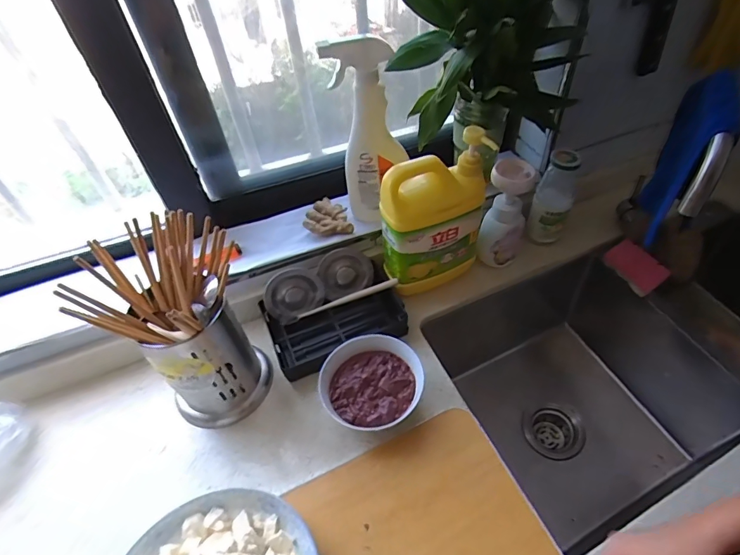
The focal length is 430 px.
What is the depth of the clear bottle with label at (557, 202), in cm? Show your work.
Opposite edges: (570, 150), (539, 243)
Real span ≈ 15.9 cm
Apparent span = sqrt((570 - 539)^2 + (243 - 150)^2) = 98 px
Distance from the camera = focal length * real span / apparent span = 430 * 15.9 / 98 = 69.8 cm
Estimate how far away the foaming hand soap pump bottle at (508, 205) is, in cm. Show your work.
Opposite edges: (519, 157), (490, 266)
Real span ≈ 17.4 cm
Apparent span = sqrt((519 - 490)^2 + (266 - 157)^2) = 113 px
Distance from the camera = focal length * real span / apparent span = 430 * 17.4 / 113 = 66.2 cm
